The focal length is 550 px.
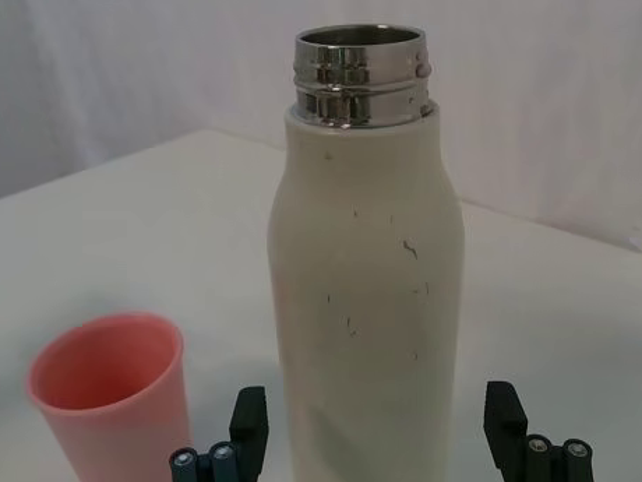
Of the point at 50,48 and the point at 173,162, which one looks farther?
the point at 50,48

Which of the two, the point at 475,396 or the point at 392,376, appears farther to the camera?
the point at 475,396

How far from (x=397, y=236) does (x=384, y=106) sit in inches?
1.39

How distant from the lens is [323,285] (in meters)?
0.16

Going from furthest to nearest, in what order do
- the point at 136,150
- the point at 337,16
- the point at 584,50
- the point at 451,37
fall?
the point at 136,150, the point at 337,16, the point at 451,37, the point at 584,50

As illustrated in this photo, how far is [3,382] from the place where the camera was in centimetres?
37.8

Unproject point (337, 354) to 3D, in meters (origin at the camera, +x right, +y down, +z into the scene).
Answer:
(0.005, 0.034, 0.168)

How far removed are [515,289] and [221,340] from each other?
8.98 inches

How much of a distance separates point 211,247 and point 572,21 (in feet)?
1.20

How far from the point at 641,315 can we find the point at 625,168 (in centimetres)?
12.5

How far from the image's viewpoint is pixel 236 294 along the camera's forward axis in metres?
0.45

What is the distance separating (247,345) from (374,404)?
0.744 ft

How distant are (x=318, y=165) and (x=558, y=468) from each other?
0.10 m

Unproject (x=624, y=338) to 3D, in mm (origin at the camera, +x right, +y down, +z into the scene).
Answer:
(209, 68, 367)

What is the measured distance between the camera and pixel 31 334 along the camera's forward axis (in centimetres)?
42.2

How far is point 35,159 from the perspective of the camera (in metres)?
1.02

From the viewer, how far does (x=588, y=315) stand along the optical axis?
0.39 metres

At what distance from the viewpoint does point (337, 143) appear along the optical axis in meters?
0.14

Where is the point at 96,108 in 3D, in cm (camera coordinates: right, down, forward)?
(-38.4, -22.9, 96.0)

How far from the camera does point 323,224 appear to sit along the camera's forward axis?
0.15 metres

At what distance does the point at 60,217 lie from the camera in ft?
1.97

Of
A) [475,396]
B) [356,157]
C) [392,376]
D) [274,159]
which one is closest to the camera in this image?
[356,157]

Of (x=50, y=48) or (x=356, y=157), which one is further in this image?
(x=50, y=48)
